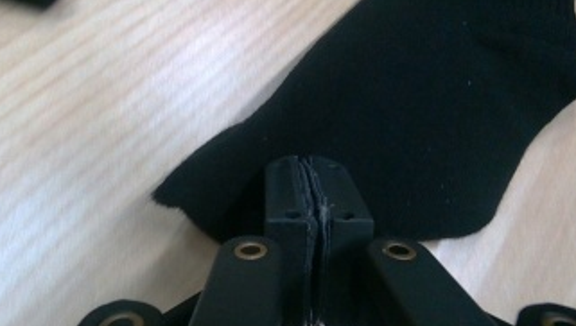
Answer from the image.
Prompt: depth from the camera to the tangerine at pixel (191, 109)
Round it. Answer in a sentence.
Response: There isn't a tangerine in this view.

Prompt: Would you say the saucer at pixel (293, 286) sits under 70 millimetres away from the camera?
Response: This image doesn't seem to have a saucer in it.

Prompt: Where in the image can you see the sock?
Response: (424, 97)

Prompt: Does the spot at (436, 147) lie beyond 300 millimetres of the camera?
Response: no

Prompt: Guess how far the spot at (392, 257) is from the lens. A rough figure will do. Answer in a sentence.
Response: The estimated depth of the spot at (392, 257) from the camera is 71 millimetres.

